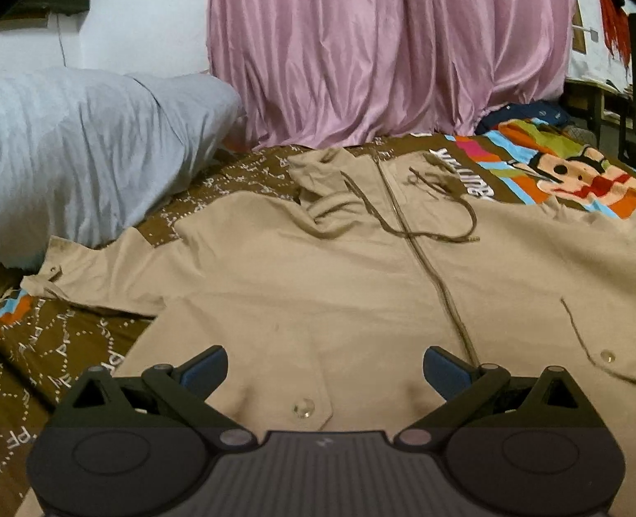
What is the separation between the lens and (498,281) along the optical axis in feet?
0.880

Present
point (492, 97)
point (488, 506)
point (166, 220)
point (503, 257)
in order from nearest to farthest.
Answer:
point (488, 506), point (503, 257), point (166, 220), point (492, 97)

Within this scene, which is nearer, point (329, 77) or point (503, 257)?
point (503, 257)

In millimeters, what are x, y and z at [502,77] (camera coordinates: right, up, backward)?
(825, 842, -1031)

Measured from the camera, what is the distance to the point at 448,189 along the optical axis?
0.519 meters

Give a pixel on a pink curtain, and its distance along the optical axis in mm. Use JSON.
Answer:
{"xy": [385, 62], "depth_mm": 940}

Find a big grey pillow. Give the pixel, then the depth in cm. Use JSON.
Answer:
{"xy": [88, 149], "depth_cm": 47.7}

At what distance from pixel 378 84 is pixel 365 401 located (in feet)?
3.512

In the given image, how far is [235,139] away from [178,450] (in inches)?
53.61

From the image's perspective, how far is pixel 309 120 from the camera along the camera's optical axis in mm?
1015

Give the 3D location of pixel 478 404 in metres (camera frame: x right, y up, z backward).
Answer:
(0.043, -0.039, -0.068)

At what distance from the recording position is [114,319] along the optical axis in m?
0.294

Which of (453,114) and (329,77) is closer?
(329,77)

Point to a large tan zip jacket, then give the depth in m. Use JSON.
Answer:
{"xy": [364, 277], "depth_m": 0.306}

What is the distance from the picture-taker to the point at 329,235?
39.8 cm

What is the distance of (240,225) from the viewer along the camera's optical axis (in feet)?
1.339

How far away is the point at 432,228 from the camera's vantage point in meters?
0.375

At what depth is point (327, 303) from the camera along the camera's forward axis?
278 mm

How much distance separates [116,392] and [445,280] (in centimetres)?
27.9

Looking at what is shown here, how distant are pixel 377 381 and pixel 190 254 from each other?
0.948ft
